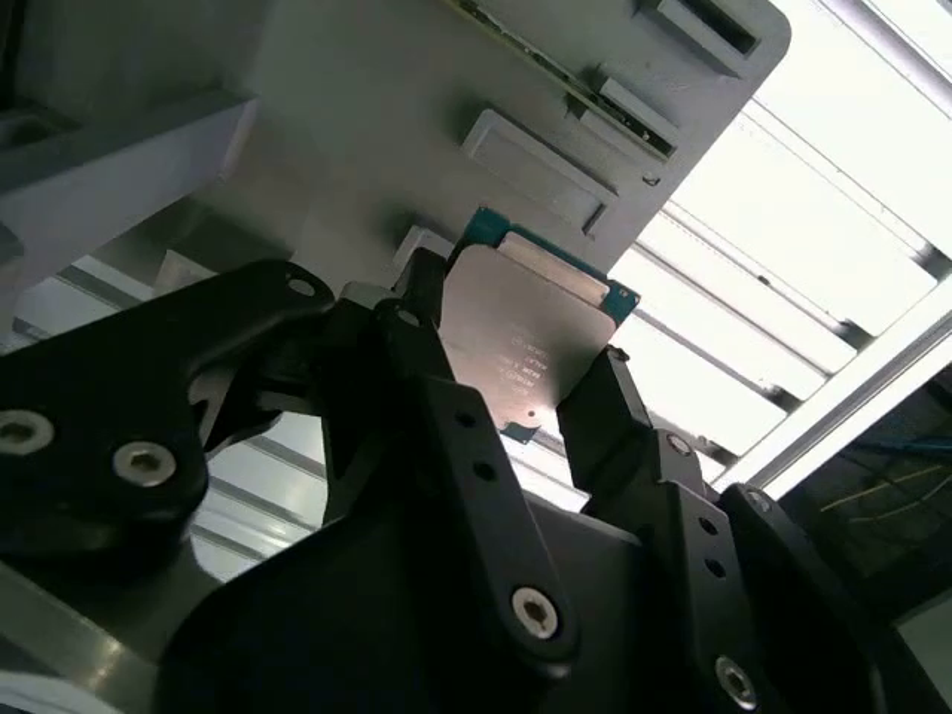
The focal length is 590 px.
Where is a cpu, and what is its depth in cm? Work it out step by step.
Location: (528, 335)
Edges: (446, 269), (583, 373)
Size in pixels = sqrt((583 - 446)^2 + (373 - 269)^2) = 172 px
True size: about 4.3 cm
Depth = focal length * true size / size in pixels = 590 * 4.3 / 172 = 14.8 cm
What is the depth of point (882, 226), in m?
0.23
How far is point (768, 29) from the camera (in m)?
0.17
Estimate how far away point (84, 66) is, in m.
0.20
